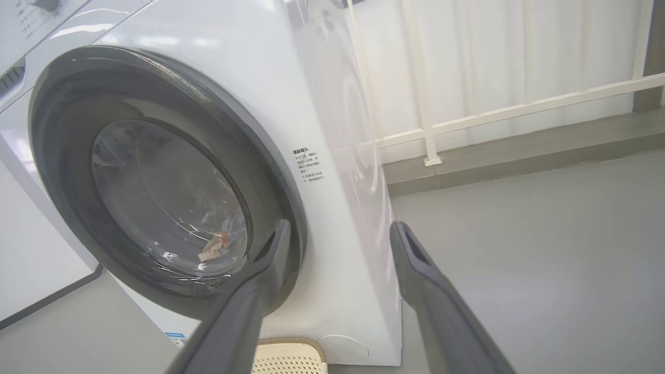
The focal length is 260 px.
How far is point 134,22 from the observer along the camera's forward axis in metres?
0.289

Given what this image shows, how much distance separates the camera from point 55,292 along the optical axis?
1458 mm

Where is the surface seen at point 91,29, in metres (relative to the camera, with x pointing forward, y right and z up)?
(0.305, -0.297, 0.223)

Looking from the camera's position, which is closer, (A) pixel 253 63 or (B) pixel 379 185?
(A) pixel 253 63

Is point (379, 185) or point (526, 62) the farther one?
point (526, 62)

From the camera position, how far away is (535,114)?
1125 millimetres

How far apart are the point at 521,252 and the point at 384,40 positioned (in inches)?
39.42

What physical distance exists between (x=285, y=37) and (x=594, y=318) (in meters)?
0.754

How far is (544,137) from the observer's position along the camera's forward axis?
109.4cm

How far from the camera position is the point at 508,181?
1.017 m

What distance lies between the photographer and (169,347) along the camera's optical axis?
2.673 ft

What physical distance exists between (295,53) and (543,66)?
124.1 centimetres

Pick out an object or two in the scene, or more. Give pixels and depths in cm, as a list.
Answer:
- raised kerb (519,156): 102.0 cm
- white railing (519,109): 107.0 cm

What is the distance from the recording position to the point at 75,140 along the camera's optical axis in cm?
38.4

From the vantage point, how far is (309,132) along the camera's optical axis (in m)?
0.311

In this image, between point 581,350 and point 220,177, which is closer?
point 220,177

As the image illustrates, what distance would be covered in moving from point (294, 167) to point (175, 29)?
20.5cm

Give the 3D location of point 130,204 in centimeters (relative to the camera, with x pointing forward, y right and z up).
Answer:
(48.2, -37.7, 0.4)
